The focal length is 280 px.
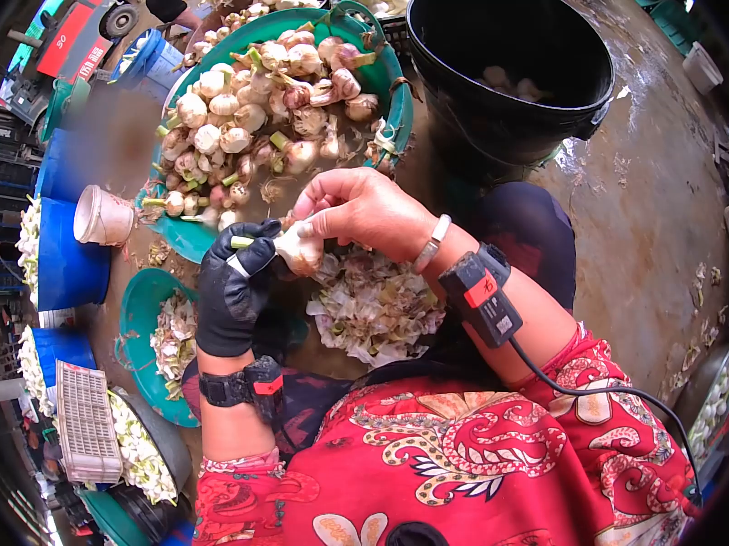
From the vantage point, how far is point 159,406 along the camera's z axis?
73.6cm

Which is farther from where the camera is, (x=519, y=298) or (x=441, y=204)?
(x=441, y=204)

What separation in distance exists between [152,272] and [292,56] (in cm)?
85.4

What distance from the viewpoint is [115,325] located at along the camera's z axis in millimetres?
1071

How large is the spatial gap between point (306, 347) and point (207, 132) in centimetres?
60.9

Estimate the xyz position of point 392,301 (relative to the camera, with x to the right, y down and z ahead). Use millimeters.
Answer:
(63, 65, 627)

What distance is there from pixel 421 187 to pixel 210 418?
0.660 meters

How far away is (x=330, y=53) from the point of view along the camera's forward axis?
37.4 cm

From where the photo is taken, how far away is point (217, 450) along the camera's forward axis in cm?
22.8

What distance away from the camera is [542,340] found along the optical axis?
0.662 ft

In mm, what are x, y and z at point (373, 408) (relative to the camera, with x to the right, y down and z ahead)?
(10, 134, 254)

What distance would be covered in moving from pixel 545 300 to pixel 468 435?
13.4cm

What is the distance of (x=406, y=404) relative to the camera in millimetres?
244

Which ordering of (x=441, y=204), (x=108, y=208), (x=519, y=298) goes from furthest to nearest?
(x=108, y=208), (x=441, y=204), (x=519, y=298)

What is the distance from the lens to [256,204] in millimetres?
470

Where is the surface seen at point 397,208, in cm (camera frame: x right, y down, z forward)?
(2.6, -5.0, 21.5)

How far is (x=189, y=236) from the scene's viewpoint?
1.480 feet

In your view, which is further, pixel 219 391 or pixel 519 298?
pixel 219 391

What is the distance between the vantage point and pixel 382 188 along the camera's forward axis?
0.220 meters

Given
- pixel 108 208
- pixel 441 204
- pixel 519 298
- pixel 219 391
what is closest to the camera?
pixel 519 298

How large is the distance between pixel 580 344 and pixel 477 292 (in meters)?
0.130

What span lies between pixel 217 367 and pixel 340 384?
0.806 feet
